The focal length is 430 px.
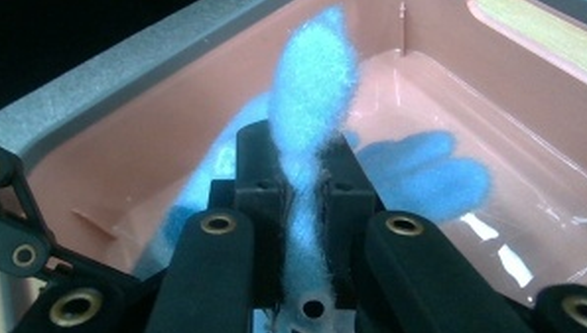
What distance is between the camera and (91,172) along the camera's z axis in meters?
0.23

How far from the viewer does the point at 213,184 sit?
92 millimetres

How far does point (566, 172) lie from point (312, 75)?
0.666 feet

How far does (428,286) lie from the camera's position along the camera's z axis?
0.06 metres

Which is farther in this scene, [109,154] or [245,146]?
[109,154]

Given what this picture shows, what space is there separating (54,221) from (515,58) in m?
0.26

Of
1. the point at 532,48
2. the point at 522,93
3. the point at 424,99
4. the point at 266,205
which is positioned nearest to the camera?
the point at 266,205

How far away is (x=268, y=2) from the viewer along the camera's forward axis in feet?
0.74

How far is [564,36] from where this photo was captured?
0.921 feet

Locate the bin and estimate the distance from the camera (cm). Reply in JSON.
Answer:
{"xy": [517, 89], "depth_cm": 24.0}

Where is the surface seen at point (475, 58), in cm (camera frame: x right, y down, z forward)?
(10.3, -6.2, 25.3)

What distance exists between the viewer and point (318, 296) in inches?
3.18

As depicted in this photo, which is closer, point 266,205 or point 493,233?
point 266,205

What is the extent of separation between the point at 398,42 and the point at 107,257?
0.23 m

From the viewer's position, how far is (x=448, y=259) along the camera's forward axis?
2.59 inches

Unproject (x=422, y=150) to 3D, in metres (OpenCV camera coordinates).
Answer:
(0.073, -0.009, 0.255)

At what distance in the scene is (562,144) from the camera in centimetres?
23.6

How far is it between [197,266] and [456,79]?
0.25 m
